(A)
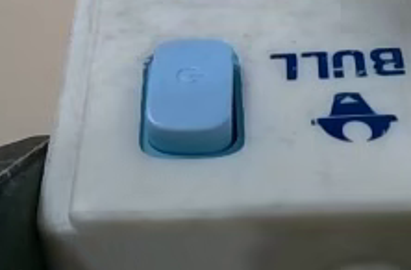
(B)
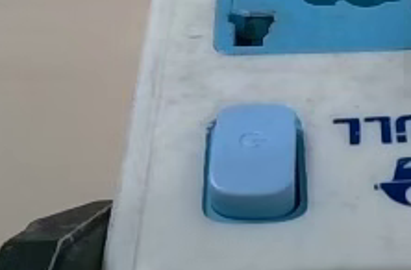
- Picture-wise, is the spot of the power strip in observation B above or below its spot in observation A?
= below
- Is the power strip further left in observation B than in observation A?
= no
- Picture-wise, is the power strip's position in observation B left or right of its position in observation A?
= right
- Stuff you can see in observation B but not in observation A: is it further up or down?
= up
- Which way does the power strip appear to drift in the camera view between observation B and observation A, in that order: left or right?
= left
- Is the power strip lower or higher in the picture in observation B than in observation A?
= lower
